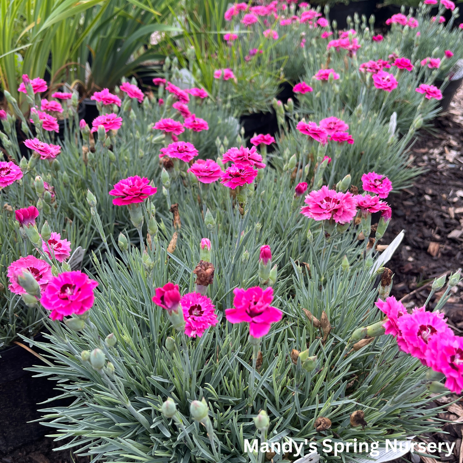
Query: Please determine whether the plastic nursery tag at <388, 253> is closer to the camera than the magenta flower at <69, 294>. Answer yes or no.
Result: no
Query: How far back from the lens is the surface at <244, 269>? Use mm.
Result: 491 mm
Query: Is the surface at <181, 380> more in the foreground than the surface at <261, 327>? Answer yes or no.
Result: no
Query: From this vantage point, how far off is the surface at <81, 344>? Use mm.
Result: 444 mm
